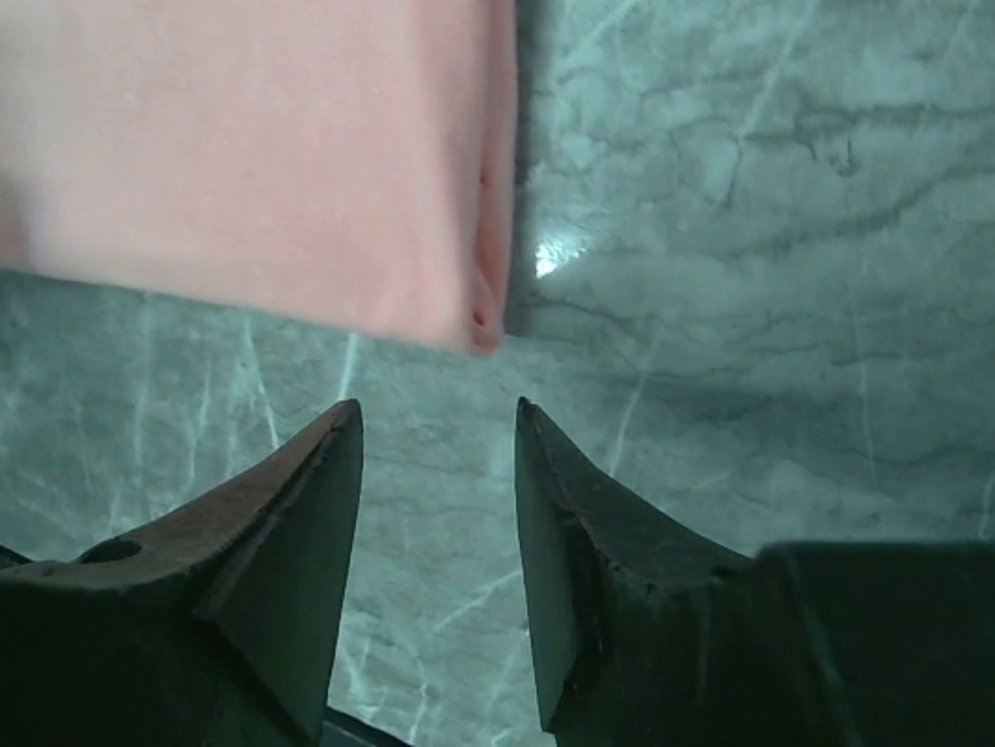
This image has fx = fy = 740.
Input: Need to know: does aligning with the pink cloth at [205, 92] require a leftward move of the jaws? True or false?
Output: true
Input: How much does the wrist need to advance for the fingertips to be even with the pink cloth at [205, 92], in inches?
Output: 3.2
